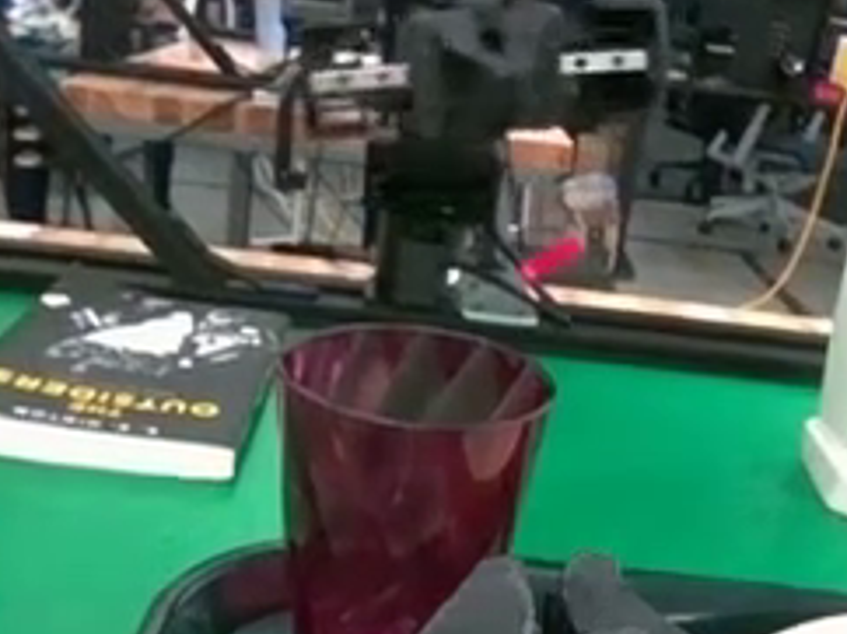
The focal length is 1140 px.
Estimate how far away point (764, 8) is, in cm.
443.3
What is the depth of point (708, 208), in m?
4.998
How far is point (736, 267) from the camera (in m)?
4.659
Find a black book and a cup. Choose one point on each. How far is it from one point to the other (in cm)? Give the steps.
Black book: pixel (120, 380), depth ~ 59.6 cm
Cup: pixel (425, 439), depth ~ 33.4 cm
Offset across the image ~ 16.8 cm
Depth offset = 59.6 - 33.4 = 26.2 cm
Distance = sqrt(offset across the image**2 + depth offset**2) = sqrt(16.8**2 + 26.2**2) = 31.1 cm
